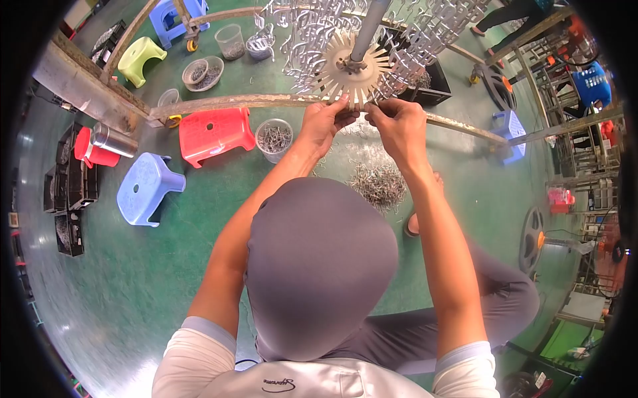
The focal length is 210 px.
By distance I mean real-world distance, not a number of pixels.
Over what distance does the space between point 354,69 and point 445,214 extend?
1.035 ft

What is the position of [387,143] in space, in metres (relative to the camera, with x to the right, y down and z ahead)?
(0.099, -0.082, 0.292)

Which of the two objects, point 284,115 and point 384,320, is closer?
point 384,320

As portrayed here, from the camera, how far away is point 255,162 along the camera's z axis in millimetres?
648

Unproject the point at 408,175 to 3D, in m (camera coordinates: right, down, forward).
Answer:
(0.127, -0.031, 0.282)

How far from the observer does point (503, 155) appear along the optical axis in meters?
0.805

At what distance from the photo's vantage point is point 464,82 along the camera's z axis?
0.828m

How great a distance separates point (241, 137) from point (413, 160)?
489 millimetres

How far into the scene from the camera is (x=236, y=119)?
1.797 feet

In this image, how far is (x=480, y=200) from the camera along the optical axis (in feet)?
2.581

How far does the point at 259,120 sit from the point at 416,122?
1.793 ft

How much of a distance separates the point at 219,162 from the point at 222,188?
0.094 meters

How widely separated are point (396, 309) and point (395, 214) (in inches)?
15.29

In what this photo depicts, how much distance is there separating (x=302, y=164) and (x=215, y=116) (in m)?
0.404

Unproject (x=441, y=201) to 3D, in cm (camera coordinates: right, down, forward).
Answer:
(17.5, 0.6, 26.2)

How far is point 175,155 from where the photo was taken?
60.9cm

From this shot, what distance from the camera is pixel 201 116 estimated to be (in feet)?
1.752

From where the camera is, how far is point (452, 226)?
253 millimetres

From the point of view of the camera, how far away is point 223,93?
0.635 m
